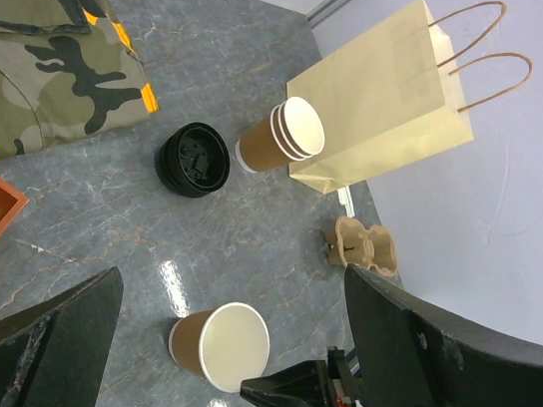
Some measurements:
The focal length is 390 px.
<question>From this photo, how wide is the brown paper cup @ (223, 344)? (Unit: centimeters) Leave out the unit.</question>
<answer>10.3</answer>
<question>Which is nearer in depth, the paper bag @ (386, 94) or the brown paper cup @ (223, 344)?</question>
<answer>brown paper cup</answer>
